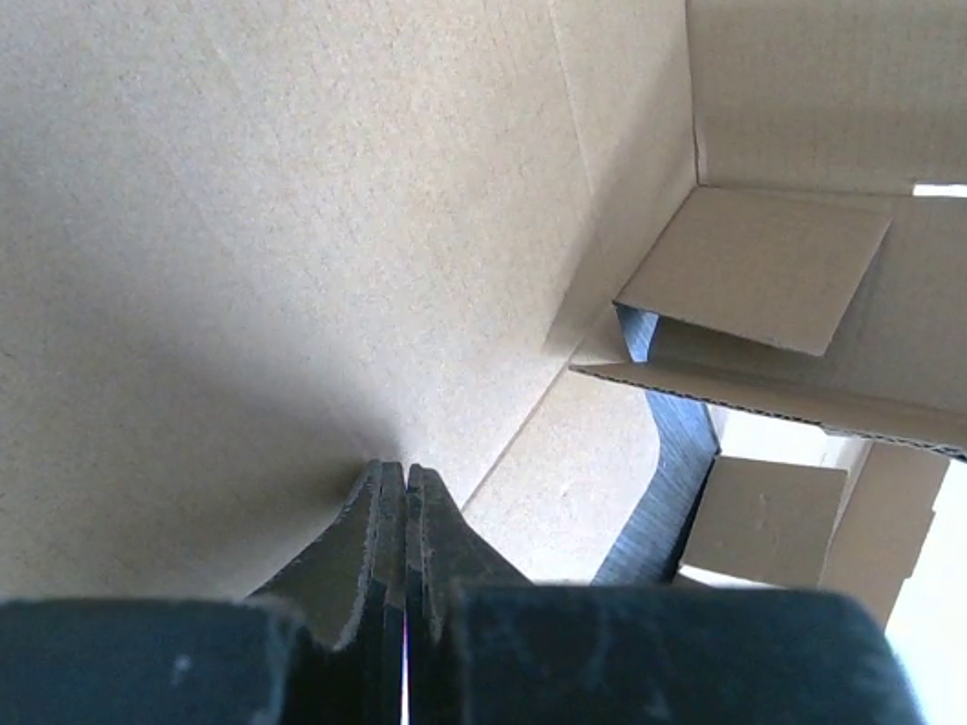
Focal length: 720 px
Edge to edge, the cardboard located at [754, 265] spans 0.05 m.
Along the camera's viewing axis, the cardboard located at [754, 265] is 0.20 m out.
